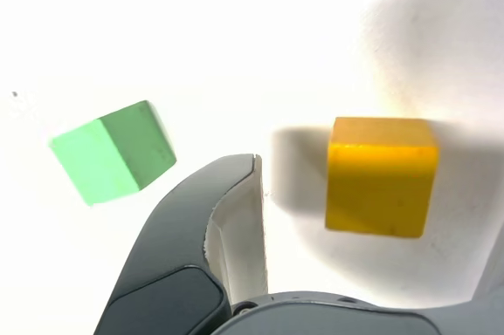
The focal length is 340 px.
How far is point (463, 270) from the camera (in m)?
0.184
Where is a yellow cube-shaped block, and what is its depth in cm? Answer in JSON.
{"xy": [382, 159], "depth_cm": 13.1}
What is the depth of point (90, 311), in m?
0.302
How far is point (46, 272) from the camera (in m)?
0.294
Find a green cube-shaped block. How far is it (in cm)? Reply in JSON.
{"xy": [114, 154], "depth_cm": 16.6}
